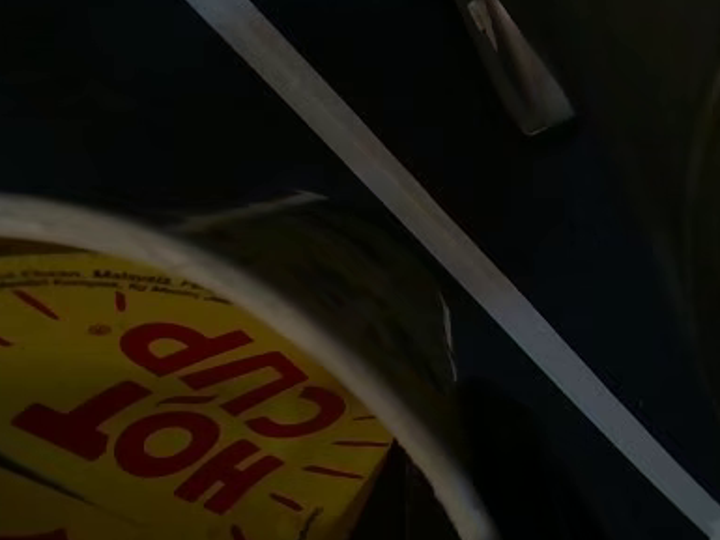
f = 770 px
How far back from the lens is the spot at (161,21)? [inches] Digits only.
20.0

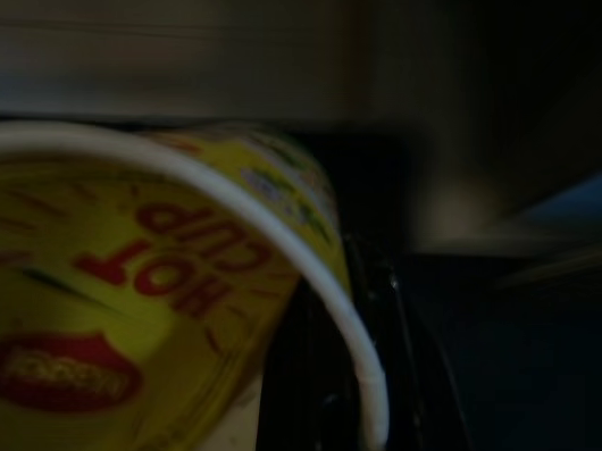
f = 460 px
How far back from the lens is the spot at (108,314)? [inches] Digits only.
3.9

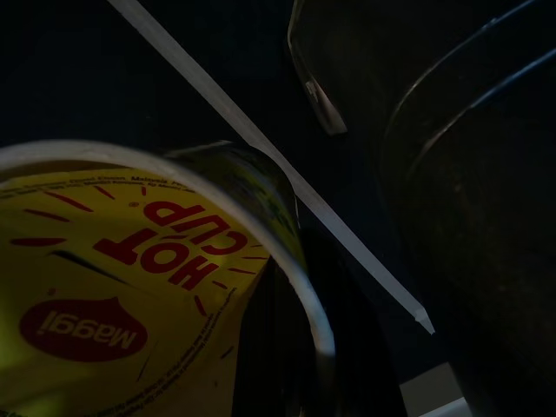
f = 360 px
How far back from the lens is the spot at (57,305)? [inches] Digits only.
3.4

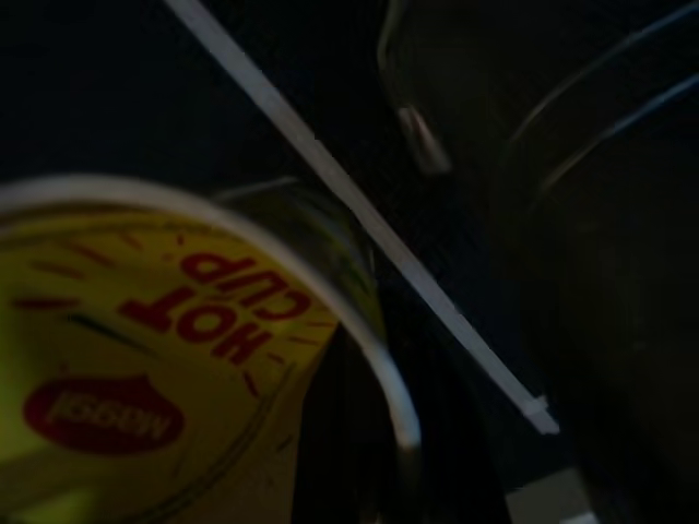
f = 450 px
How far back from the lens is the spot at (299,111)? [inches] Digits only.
21.1

